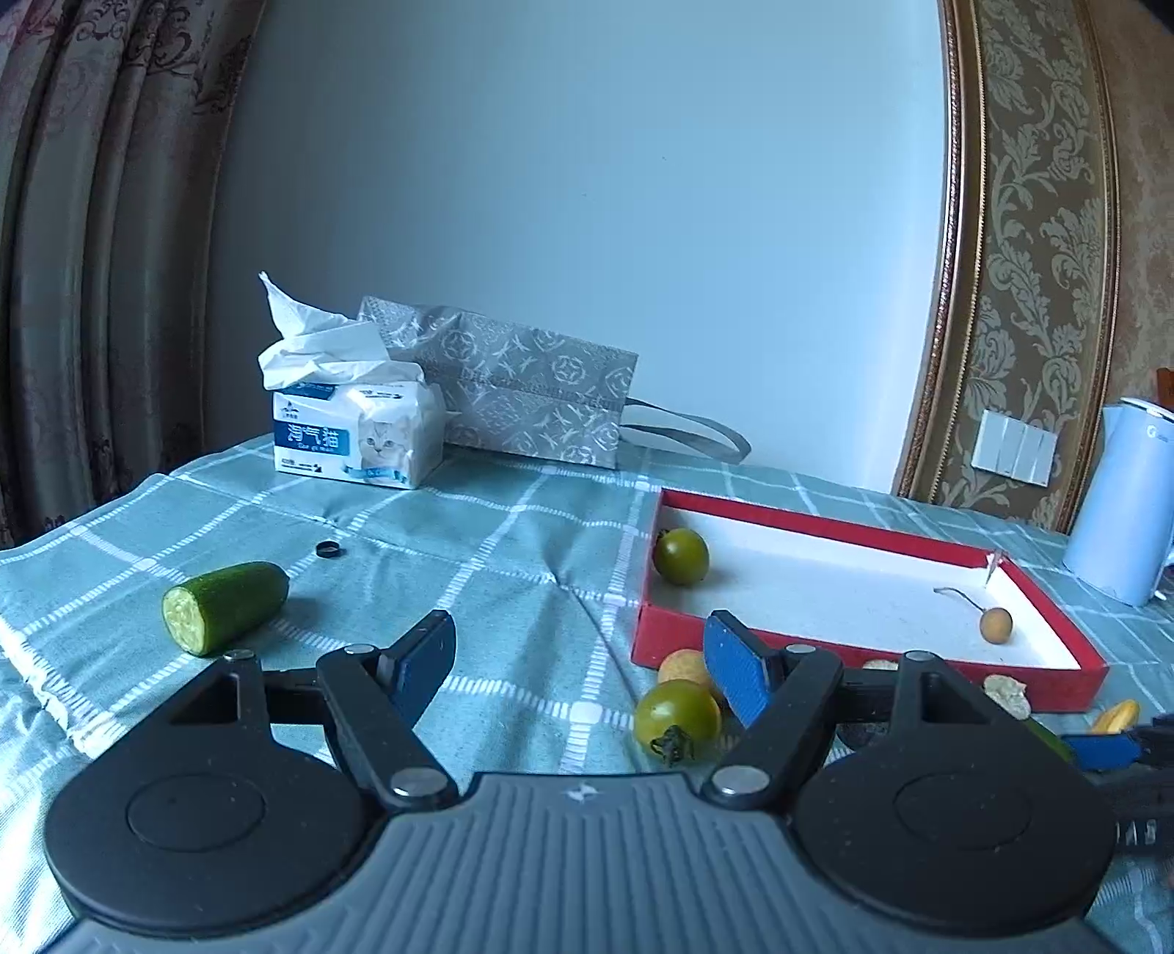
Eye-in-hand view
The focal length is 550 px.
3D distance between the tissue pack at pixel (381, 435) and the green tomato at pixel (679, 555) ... 24 cm
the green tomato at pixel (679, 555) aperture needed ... 4 cm
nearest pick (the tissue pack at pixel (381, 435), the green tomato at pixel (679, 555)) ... the green tomato
